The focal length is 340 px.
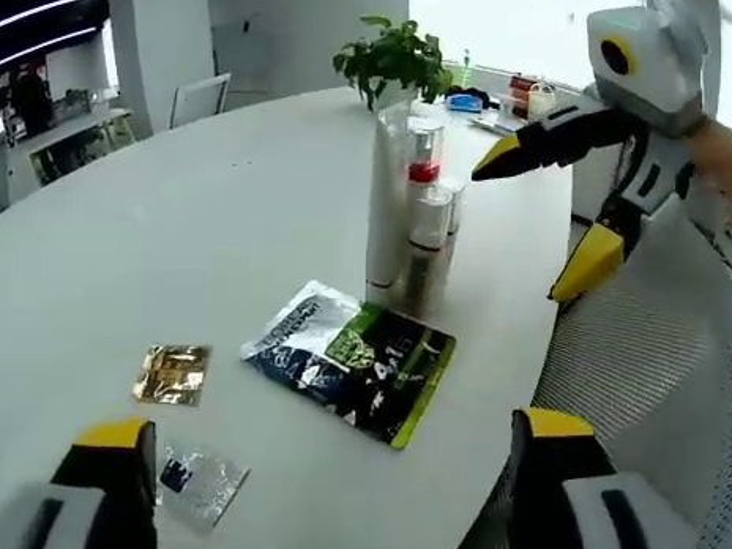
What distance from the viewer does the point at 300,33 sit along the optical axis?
232.9 cm

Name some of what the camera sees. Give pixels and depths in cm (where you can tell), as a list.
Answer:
- tall white tube (387, 210): 25.2 cm
- gold sachet (174, 373): 24.5 cm
- round white table (205, 218): 44.5 cm
- potted plant (403, 52): 83.4 cm
- small clear sachet (199, 474)

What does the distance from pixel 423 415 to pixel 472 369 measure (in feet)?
0.208

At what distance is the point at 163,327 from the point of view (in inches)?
11.14

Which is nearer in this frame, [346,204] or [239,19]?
[346,204]

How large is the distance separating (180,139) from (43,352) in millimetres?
762

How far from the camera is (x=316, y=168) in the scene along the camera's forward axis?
0.596 metres

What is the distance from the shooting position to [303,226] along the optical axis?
434 mm

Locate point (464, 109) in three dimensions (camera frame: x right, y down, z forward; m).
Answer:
(0.400, -0.629, 1.144)

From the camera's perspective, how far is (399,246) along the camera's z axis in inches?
10.83

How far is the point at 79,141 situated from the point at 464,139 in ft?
10.855

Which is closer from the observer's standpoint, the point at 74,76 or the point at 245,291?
the point at 245,291

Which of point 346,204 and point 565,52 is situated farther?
point 565,52

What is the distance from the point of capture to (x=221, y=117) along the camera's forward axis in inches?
38.79

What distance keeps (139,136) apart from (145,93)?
0.451 meters

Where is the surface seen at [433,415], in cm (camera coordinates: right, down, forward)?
(5.4, 10.8, 23.7)

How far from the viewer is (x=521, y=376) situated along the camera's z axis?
0.264 metres

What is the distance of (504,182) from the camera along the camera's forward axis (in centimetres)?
59.2
